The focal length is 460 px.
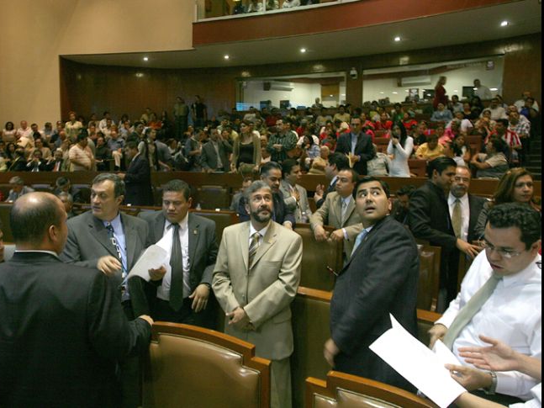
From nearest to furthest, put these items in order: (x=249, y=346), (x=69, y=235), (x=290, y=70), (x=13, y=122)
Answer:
1. (x=249, y=346)
2. (x=69, y=235)
3. (x=13, y=122)
4. (x=290, y=70)

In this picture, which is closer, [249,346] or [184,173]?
[249,346]

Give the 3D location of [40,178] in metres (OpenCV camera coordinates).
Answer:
(-3.89, -0.42, 7.73)

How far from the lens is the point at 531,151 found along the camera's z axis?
909 cm

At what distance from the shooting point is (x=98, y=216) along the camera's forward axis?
245 centimetres

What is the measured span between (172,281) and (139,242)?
27 centimetres

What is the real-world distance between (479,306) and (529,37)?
11712 millimetres

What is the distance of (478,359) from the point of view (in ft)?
4.30

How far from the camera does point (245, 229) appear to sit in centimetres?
247

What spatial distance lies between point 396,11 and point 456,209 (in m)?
7.57

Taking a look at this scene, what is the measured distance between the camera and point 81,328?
55.1 inches

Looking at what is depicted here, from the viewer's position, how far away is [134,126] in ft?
38.8

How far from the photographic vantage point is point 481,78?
42.6 ft

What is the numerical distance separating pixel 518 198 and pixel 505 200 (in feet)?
0.31

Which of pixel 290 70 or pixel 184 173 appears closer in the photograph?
pixel 184 173

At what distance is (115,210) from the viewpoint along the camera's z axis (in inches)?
98.5

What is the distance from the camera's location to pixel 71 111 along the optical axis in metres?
13.7

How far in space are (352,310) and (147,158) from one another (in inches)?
175

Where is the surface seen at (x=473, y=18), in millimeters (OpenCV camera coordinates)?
(4093, -3769, 9347)

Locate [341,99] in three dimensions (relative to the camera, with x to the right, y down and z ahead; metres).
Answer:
(2.29, -3.42, 15.10)

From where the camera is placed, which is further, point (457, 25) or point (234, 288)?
point (457, 25)

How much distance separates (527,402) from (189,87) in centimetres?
1526

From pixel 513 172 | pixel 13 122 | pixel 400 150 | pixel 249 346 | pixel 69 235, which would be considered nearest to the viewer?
pixel 249 346
